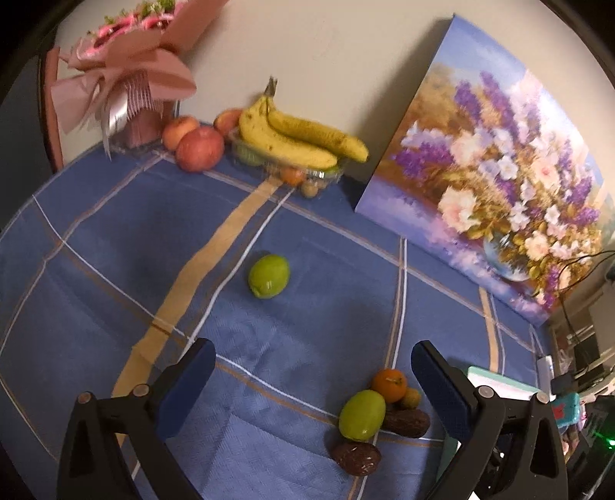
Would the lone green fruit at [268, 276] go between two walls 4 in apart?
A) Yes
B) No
A
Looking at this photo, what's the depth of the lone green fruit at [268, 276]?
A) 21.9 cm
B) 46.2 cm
A
